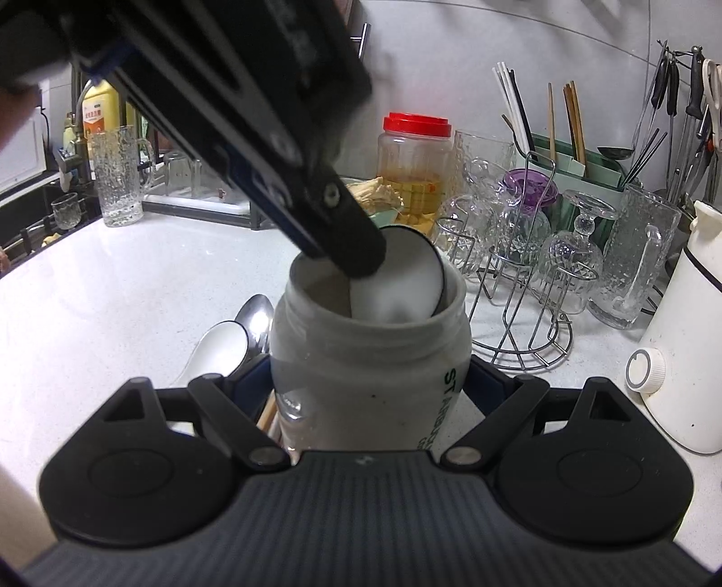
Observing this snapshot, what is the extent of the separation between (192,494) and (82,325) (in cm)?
31.7

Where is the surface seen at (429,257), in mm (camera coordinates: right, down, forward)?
(23, -9, 120)

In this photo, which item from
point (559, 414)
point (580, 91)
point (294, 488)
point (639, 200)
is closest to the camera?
point (294, 488)

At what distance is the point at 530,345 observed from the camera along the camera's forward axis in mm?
272

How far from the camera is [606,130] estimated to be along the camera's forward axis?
36.3cm

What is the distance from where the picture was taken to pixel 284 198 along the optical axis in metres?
0.081

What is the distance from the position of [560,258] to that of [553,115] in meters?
0.213

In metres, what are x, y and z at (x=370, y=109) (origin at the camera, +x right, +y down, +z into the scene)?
(0.008, -0.265, 0.472)

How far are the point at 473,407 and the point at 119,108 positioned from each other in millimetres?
638

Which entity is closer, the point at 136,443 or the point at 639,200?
the point at 136,443

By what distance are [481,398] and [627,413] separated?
0.053 metres

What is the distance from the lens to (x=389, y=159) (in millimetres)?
413

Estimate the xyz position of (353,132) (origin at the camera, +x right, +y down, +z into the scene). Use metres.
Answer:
(-0.020, -0.237, 0.500)

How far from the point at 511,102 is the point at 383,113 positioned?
211mm

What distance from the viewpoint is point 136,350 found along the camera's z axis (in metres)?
0.228

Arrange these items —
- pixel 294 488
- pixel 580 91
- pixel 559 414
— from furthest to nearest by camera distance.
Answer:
pixel 580 91 > pixel 559 414 > pixel 294 488

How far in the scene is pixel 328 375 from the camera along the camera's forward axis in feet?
0.302

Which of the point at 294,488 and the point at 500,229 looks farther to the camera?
the point at 500,229

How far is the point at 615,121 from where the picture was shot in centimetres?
34.9

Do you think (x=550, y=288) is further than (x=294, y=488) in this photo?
Yes

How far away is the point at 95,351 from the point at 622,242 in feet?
1.708

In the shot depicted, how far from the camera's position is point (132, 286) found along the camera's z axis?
299 mm

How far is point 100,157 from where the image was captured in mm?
373
